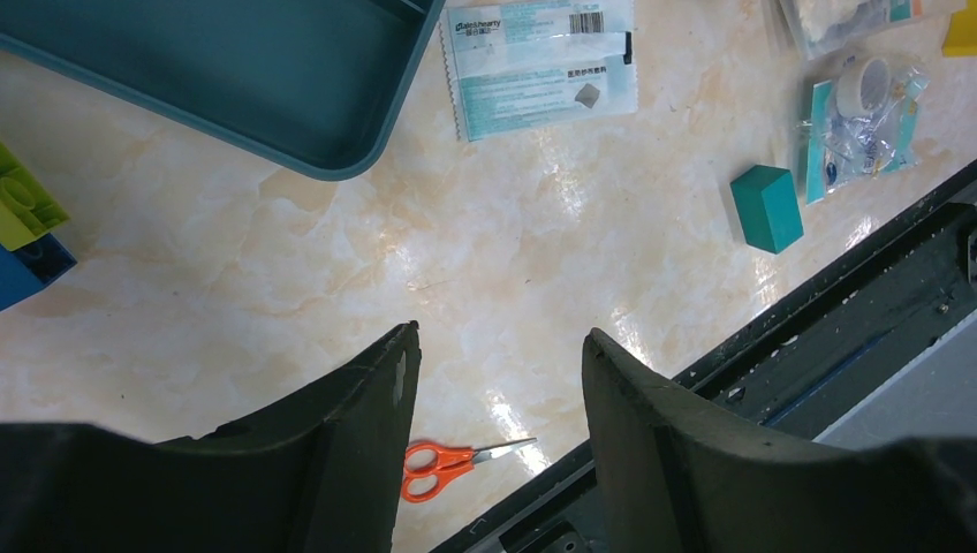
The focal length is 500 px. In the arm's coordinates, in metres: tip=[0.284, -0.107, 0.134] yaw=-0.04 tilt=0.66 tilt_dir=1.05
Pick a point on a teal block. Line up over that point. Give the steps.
Teal block: at (764, 196)
Spot straight below the gripper: (418, 250)
Error right in the picture ≈ 0.208 m
Error up in the picture ≈ 0.021 m
Picture right, in the arm's axes = (cos(yaw), sin(yaw)) = (cos(-0.04), sin(-0.04)) = (0.999, -0.040)
Picture up, in the arm's axes = (-sin(yaw), cos(yaw)) = (0.040, 0.999)
Move = error right × picture right + error up × picture up = 0.208 × (0.999, -0.040) + 0.021 × (0.040, 0.999) = (0.209, 0.013) m
Goal = tip + move = (0.284, -0.107) + (0.209, 0.013) = (0.493, -0.094) m
Distance to move = √(0.209² + 0.013²) = 0.209 m
Lined up before moving (within 0.02 m)? 0.209 ≥ 0.02, so no
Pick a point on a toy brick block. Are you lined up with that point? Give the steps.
Toy brick block: at (31, 265)
Spot straight below the gripper: (418, 250)
Error right in the picture ≈ -0.148 m
Error up in the picture ≈ 0.013 m, ignoring height (the point only appears below the landing spot because of the viewpoint)
Picture right, in the arm's axes = (cos(yaw), sin(yaw)) = (cos(-0.04), sin(-0.04)) = (0.999, -0.040)
Picture up, in the arm's axes = (-sin(yaw), cos(yaw)) = (0.040, 0.999)
Move = error right × picture right + error up × picture up = -0.148 × (0.999, -0.040) + 0.013 × (0.040, 0.999) = (-0.147, 0.019) m
Goal = tip + move = (0.284, -0.107) + (-0.147, 0.019) = (0.137, -0.088) m
Distance to move = √((-0.147)² + 0.019²) = 0.148 m
Lined up (within 0.02 m)? 0.148 ≥ 0.02, so no
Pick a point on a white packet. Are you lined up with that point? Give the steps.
White packet: at (537, 54)
Spot straight below the gripper: (418, 250)
Error right in the picture ≈ 0.062 m
Error up in the picture ≈ 0.096 m
Picture right, in the arm's axes = (cos(yaw), sin(yaw)) = (cos(-0.04), sin(-0.04)) = (0.999, -0.040)
Picture up, in the arm's axes = (-sin(yaw), cos(yaw)) = (0.040, 0.999)
Move = error right × picture right + error up × picture up = 0.062 × (0.999, -0.040) + 0.096 × (0.040, 0.999) = (0.066, 0.093) m
Goal = tip + move = (0.284, -0.107) + (0.066, 0.093) = (0.350, -0.014) m
Distance to move = √(0.066² + 0.093²) = 0.114 m
Lined up (within 0.02 m)? 0.114 ≥ 0.02, so no
